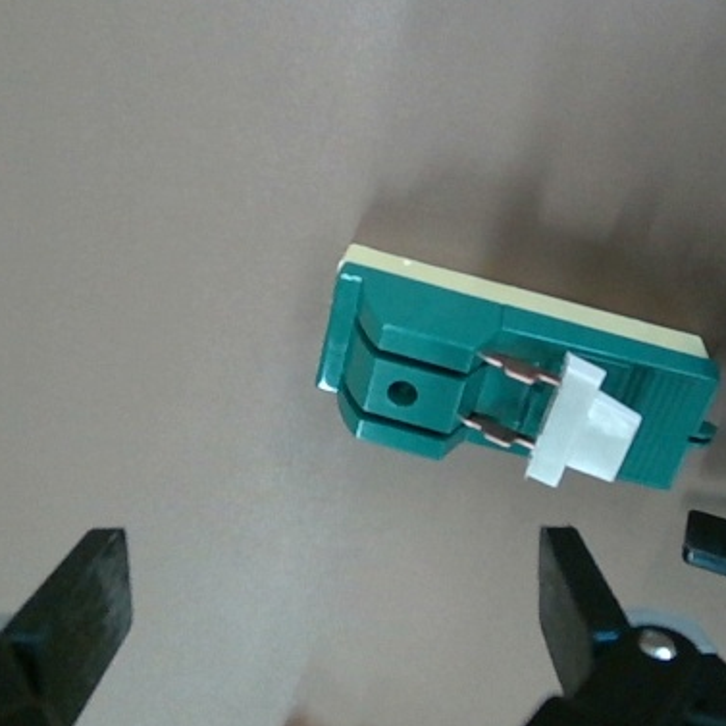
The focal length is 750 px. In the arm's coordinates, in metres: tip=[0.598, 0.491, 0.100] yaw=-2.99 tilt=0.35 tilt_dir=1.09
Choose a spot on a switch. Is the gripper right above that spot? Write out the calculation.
Switch: pixel (426, 349)
Spot straight below the gripper: (384, 415)
Error right in the picture ≈ 0.012 m
Error up in the picture ≈ 0.023 m
Picture right, in the arm's axes = (cos(yaw), sin(yaw)) = (cos(-2.99), sin(-2.99)) = (-0.989, -0.151)
Picture up, in the arm's axes = (-sin(yaw), cos(yaw)) = (0.151, -0.989)
Move = error right × picture right + error up × picture up = 0.012 × (-0.989, -0.151) + 0.023 × (0.151, -0.989) = (-0.008, -0.025) m
Target = tip + move = (0.598, 0.491) + (-0.008, -0.025) = (0.590, 0.466) m
Length of the move = √((-0.008)² + (-0.025)²) = 0.026 m
Lined up (within 0.02 m)? 0.026 ≥ 0.02, so no
